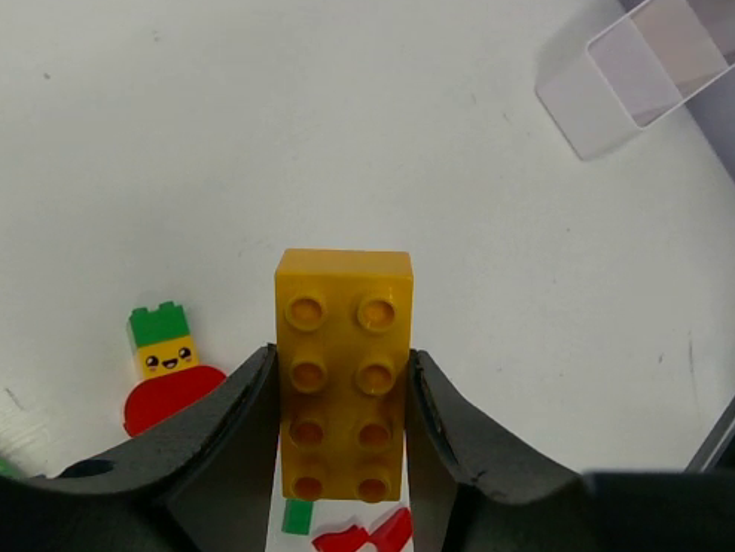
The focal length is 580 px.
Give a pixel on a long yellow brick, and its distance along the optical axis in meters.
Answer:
(342, 368), 0.138 meters

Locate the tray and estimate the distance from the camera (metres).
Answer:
(652, 55), 0.530 metres

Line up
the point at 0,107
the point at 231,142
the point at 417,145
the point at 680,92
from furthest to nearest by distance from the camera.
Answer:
the point at 680,92
the point at 417,145
the point at 231,142
the point at 0,107

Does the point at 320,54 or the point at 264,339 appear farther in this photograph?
the point at 320,54

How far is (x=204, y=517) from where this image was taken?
77mm

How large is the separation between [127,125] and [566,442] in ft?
1.382

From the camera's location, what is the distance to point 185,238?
395 millimetres

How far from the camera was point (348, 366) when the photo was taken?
13.8cm

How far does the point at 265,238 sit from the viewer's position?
16.53 inches

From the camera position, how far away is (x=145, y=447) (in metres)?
0.084

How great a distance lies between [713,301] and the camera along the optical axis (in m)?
0.620

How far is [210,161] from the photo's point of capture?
0.417 metres

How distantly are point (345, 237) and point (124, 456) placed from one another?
0.373 metres

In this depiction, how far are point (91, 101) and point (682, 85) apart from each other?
1.721 feet

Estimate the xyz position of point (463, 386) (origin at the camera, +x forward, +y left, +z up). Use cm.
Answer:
(45.8, -7.6, -8.7)

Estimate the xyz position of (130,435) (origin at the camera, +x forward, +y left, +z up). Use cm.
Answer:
(32.5, 13.4, -9.0)

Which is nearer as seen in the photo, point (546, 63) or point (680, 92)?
point (680, 92)

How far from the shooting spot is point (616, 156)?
61.2 cm

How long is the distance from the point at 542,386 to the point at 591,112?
26.1 cm
